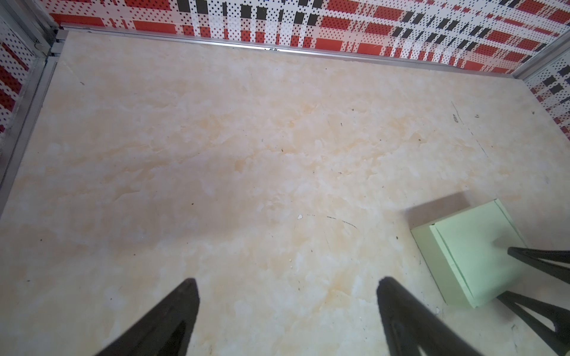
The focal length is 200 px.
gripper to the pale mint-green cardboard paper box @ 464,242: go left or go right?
right
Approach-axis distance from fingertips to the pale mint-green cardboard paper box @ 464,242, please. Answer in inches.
5.7
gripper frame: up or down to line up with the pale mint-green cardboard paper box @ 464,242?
down
